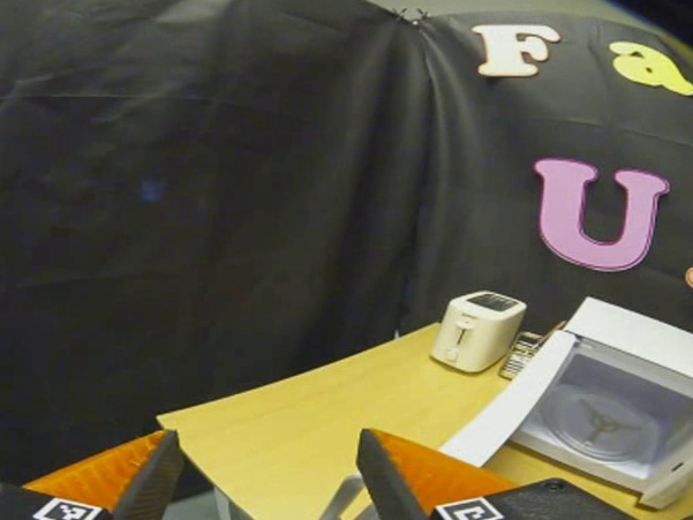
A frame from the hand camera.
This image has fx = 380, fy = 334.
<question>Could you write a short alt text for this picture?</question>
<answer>A robot gripper reaches toward a wooden table holding small kitchen appliances in front of a black curtain.</answer>
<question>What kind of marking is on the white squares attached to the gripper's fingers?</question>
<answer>Black-and-white square code patterns</answer>
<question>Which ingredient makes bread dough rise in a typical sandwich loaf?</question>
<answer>Yeast</answer>
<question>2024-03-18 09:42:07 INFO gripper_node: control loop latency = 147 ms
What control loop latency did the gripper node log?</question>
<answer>The gripper node logged a control loop latency of 147 ms.</answer>
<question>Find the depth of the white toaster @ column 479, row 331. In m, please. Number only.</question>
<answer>0.650</answer>
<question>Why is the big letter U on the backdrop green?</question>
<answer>The letter U is actually pinkish purple, not green.</answer>
